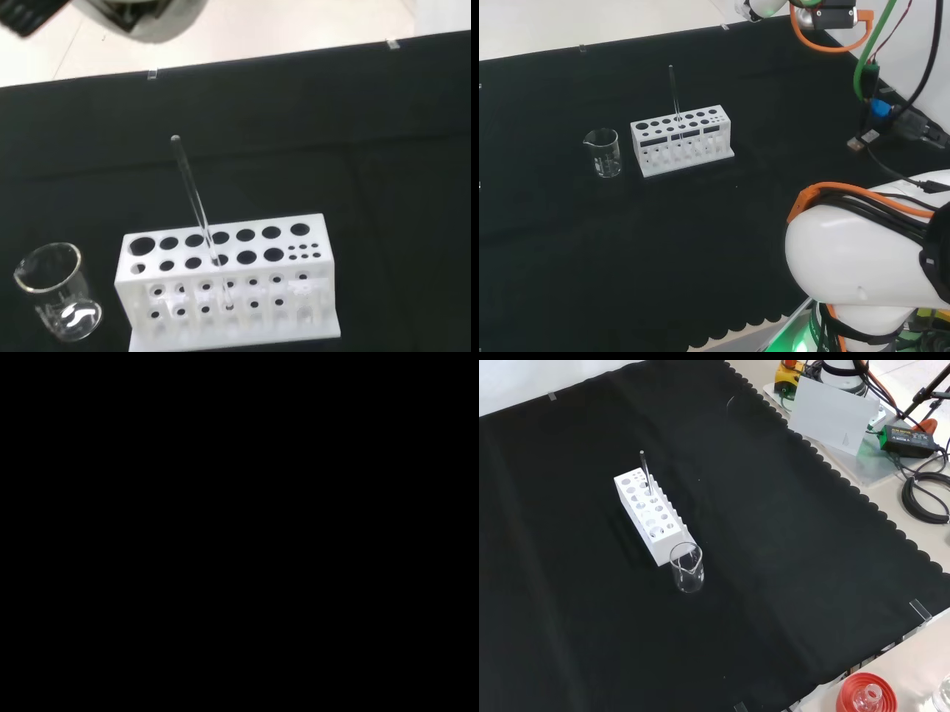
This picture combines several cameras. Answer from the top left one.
Relative to the camera, the spot at pixel (131,292) sits at a depth of 541 mm.
The actual distance between the spot at pixel (460,61) and the white test tube rack located at (227,292) is close to 702 mm.
The depth of the spot at pixel (460,61) is 982 mm.
The range from the camera to the white test tube rack located at (227,292) is 560 mm.
The picture puts the spot at pixel (213,285) at a depth of 544 mm.
The spot at pixel (183,46) sits 2462 mm from the camera.
The range from the camera to the spot at pixel (65,305) is 547 mm.
